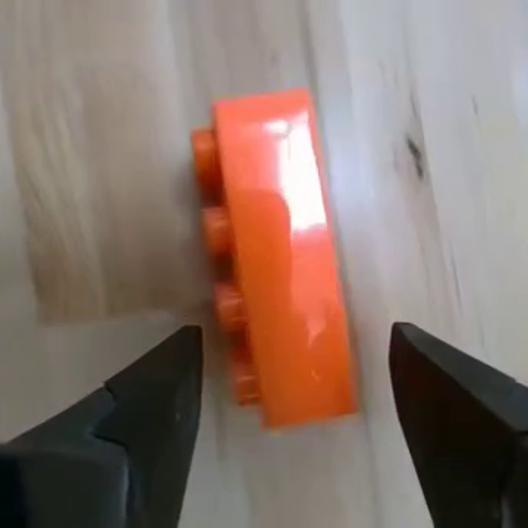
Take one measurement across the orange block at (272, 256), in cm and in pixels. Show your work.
True size ≈ 6.4 cm
Endpoints: (248, 98), (297, 421)
Size in pixels = √((297 − 248)² + (421 − 98)²) = 327 px
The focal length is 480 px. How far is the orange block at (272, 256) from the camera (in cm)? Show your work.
Distance from the camera = focal length × true size ÷ size in pixels = 480 × 6.4 ÷ 327 = 9.4 cm
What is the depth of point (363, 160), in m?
0.125
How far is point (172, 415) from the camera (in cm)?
8.4
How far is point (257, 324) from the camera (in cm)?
9.1
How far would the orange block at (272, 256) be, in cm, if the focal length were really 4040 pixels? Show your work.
Distance from the camera = focal length × true size ÷ size in pixels = 4040 × 6.4 ÷ 327 = 79.1 cm
